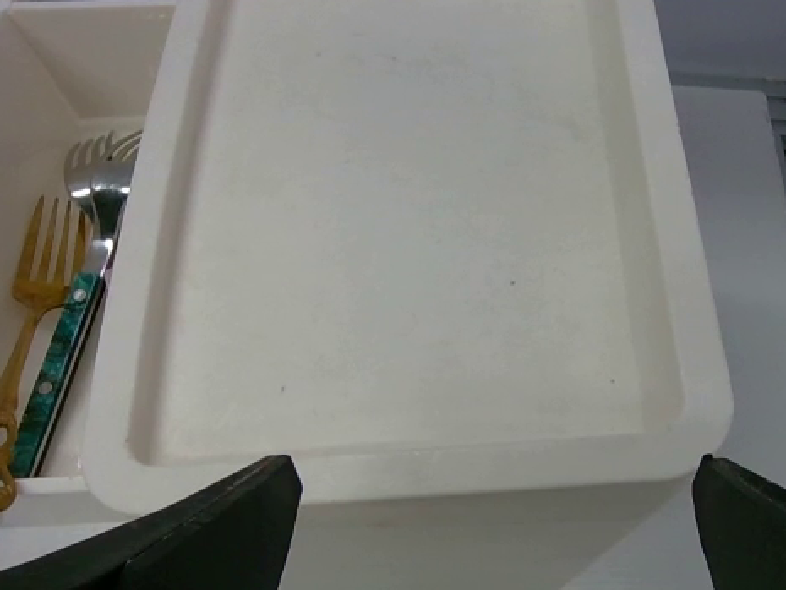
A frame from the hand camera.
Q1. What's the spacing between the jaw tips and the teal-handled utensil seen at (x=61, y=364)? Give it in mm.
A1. 239

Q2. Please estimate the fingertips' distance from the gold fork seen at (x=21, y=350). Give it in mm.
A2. 257

